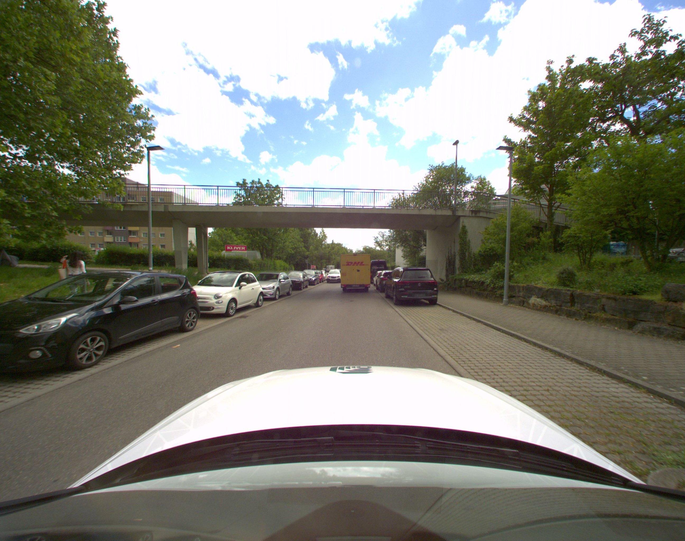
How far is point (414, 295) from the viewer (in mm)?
10473

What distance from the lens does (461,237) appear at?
56.9 ft

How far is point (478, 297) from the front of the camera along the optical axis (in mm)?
12733

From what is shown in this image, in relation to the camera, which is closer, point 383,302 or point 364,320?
point 364,320

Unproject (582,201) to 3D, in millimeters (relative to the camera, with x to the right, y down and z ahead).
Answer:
(7790, -2186, 8475)

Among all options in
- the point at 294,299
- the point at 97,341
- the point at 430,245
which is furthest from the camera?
the point at 430,245

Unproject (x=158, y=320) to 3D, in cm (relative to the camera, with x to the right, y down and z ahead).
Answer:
(-400, 108, 544)

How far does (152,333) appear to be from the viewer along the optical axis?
529 cm

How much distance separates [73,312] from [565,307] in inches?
446

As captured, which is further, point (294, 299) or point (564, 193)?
point (294, 299)

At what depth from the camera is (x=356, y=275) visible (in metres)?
17.7

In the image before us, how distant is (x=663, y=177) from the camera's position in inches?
257

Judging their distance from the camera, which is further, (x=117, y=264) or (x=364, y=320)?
(x=117, y=264)

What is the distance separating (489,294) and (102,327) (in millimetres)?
13276

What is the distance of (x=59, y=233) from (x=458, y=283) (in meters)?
20.3

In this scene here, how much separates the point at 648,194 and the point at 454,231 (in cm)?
1144

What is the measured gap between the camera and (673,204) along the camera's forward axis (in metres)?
6.69

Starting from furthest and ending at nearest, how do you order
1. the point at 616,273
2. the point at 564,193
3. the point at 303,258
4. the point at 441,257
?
the point at 303,258, the point at 441,257, the point at 564,193, the point at 616,273

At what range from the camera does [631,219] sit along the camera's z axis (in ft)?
24.7

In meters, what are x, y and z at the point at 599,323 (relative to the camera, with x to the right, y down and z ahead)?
(6.32, 1.35, 6.43)

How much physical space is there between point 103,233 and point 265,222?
208 feet

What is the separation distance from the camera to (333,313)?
29.9ft

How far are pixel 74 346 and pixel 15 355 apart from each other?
0.56m
